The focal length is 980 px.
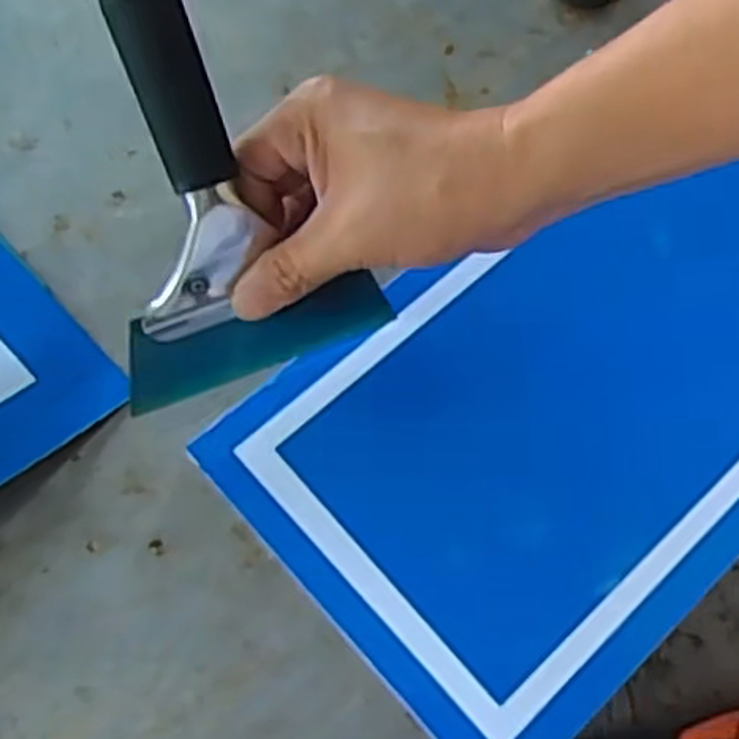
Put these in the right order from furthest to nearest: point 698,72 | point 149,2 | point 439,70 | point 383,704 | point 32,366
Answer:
point 439,70 → point 32,366 → point 383,704 → point 149,2 → point 698,72

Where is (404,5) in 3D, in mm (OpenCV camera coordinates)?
(20, -206, 545)

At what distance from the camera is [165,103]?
0.378m

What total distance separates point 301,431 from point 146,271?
115 millimetres

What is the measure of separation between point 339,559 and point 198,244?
0.147 meters

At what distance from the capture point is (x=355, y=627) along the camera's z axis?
0.418 m

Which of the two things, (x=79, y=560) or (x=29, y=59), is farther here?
(x=29, y=59)

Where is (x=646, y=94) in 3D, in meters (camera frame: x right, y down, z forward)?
(0.097, -0.097, 0.337)

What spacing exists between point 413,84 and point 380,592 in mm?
273

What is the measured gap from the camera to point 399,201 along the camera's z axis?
0.365 meters

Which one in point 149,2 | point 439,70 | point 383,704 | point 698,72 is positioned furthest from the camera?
point 439,70

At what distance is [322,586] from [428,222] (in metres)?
0.164

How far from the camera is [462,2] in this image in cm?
54.6

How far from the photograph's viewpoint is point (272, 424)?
1.476 feet

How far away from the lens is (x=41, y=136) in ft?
1.700

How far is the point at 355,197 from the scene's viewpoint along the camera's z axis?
0.368 m

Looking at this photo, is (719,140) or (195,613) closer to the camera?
(719,140)

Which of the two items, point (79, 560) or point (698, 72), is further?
point (79, 560)

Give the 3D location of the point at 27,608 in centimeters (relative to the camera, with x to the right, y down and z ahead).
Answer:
(-14.3, 10.0, 42.5)

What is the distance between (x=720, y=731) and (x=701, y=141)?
0.859 metres

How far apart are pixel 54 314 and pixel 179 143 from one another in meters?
0.137

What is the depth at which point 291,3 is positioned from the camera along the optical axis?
1.806 ft

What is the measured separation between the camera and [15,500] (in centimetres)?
44.4
